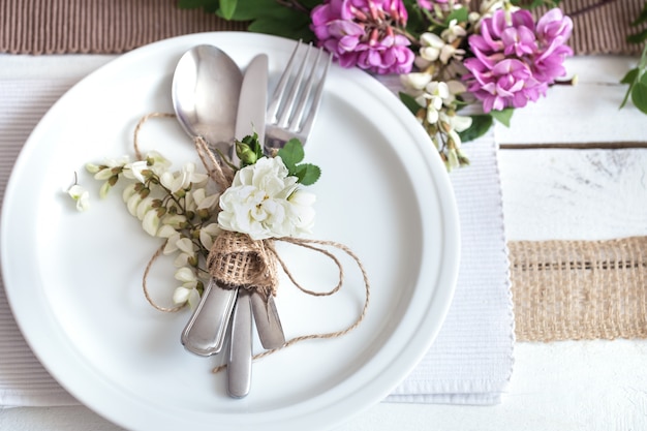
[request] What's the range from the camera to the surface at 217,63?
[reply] around 66.7 centimetres
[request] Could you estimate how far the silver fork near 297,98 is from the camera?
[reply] around 67.0 centimetres
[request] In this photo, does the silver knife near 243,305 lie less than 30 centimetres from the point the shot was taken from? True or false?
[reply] false
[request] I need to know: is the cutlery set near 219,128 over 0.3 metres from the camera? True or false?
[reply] true
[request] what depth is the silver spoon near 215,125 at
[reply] around 66.1 centimetres
